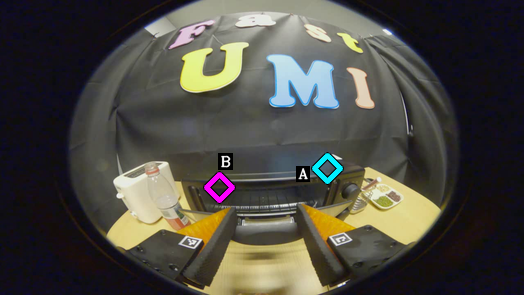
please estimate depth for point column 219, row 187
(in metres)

0.202 meters

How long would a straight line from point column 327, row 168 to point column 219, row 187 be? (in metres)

0.198 meters

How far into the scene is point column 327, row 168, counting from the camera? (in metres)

0.225 meters

